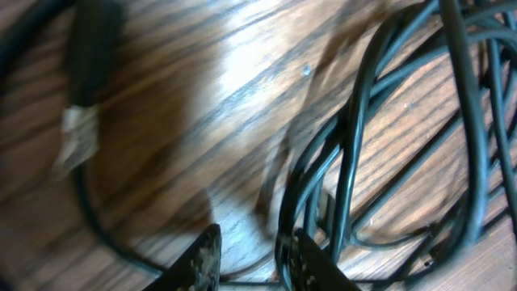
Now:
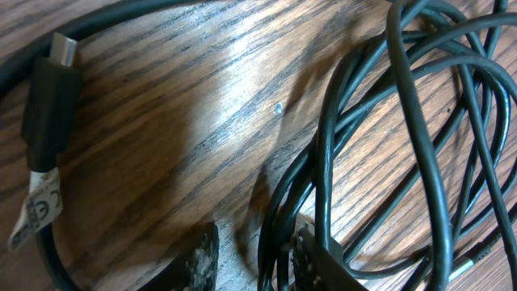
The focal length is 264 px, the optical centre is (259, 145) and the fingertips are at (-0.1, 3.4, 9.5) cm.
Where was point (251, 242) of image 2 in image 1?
[269, 202]
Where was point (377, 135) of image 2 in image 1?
[398, 108]
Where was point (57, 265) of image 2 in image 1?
[87, 204]
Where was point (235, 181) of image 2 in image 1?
[257, 141]
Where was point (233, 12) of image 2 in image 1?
out of view
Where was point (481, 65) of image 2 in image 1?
[513, 42]
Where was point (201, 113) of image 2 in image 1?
[230, 67]
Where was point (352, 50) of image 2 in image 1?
[392, 15]
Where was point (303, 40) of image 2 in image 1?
[337, 0]
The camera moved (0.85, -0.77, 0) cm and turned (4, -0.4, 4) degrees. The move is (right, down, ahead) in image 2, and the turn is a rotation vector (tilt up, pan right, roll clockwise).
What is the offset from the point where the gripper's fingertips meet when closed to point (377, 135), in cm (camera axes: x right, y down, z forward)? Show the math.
Same point in image 1: (398, 108)
Lens distortion: small
Corrected for the turn = (398, 108) rotated by (-4, 0.4, -4) degrees = (397, 117)
Shift in x = 397 − 377 = 20 px
Pixels from centre = 397 − 259 = 138 px
Depth = (focal length × move right − pixels from centre × move ahead) ÷ shift = (264 × 0.85 − 138 × 0) ÷ 20 = (224.4 − 0) ÷ 20 = 224.4 ÷ 20 = 11.2 cm
Right of the camera = (x − centre x) × depth ÷ focal length = (377 − 259) × 11.2 ÷ 264 = 5.0 cm
Down from the camera = (y − centre y) × depth ÷ focal length = (135 − 145) × 11.2 ÷ 264 = -0.4 cm
Offset = (right, down, depth) − fingertips = (5.0, -0.4, 11.2) − (-0.1, 3.4, 9.5) = (5.1, -3.8, 1.7) cm
Would closing now pinch that exact spot? no
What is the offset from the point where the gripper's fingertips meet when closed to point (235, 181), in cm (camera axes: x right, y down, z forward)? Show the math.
Same point in image 1: (257, 141)
Lens distortion: small
Corrected for the turn = (257, 141) rotated by (-4, 0.4, -4) degrees = (259, 160)
Shift in x = 259 − 235 = 24 px
Pixels from centre = 259 − 259 = 0 px
Depth = (focal length × move right − pixels from centre × move ahead) ÷ shift = (264 × 0.85 − 0 × 0) ÷ 24 = (224.4 − 0) ÷ 24 = 224.4 ÷ 24 = 9.3 cm
Right of the camera = (x − centre x) × depth ÷ focal length = (235 − 259) × 9.3 ÷ 264 = -0.8 cm
Down from the camera = (y − centre y) × depth ÷ focal length = (181 − 145) × 9.3 ÷ 264 = 1.3 cm
Offset = (right, down, depth) − fingertips = (-0.8, 1.3, 9.3) − (-0.1, 3.4, 9.5) = (-0.7, -2.1, -0.2) cm
Would closing now pinch that exact spot? no
